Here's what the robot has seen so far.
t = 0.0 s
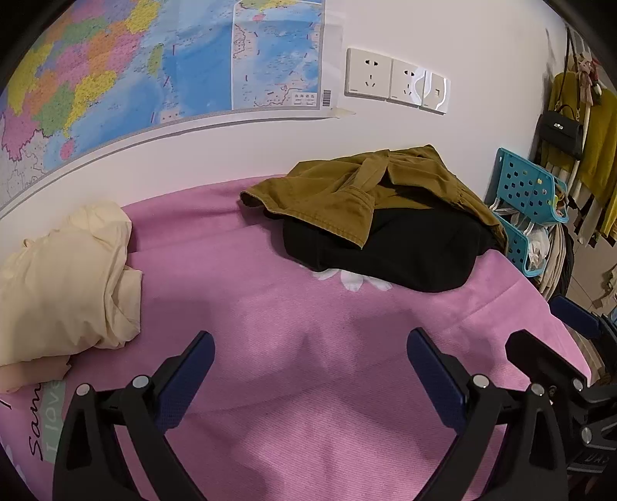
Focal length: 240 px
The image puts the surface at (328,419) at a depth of 13.0 cm.
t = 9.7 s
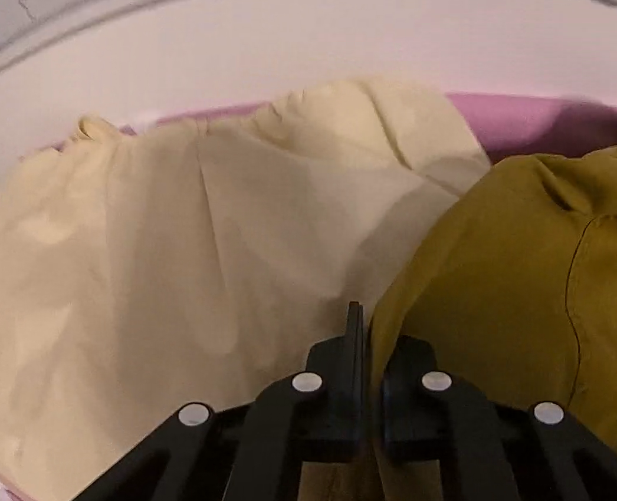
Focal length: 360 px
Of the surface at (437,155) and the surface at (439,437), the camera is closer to the surface at (439,437).
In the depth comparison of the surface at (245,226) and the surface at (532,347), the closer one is the surface at (532,347).
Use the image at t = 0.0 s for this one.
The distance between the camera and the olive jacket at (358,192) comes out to 22.1 cm.
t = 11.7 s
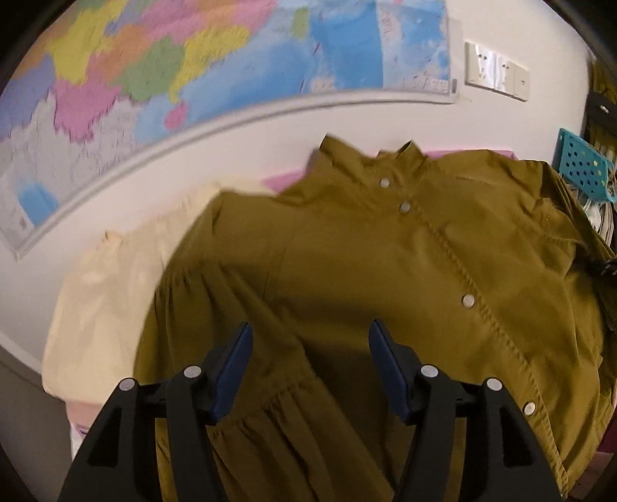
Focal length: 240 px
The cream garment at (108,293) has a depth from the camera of 21.4 cm.
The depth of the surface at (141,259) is 23.8 cm.
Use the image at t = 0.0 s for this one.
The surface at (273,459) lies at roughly 10.7 cm from the camera.
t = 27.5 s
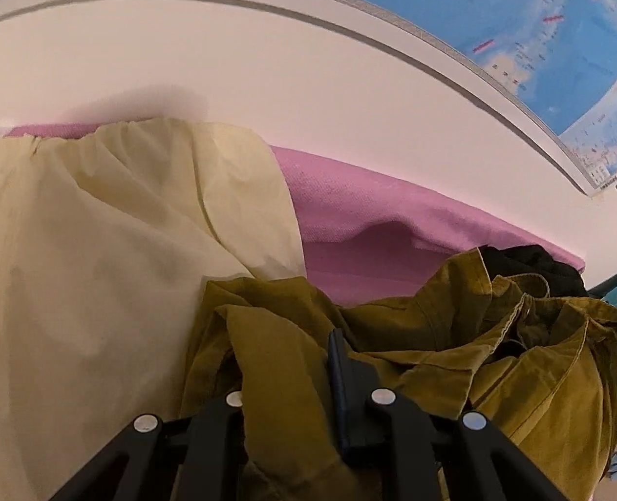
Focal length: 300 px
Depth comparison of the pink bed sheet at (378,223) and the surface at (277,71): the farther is the pink bed sheet at (378,223).
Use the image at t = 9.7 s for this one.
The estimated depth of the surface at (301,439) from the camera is 6.7 cm.
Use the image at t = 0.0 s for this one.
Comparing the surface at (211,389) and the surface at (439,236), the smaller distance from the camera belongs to the surface at (211,389).
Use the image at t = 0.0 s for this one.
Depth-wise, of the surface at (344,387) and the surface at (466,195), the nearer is the surface at (344,387).
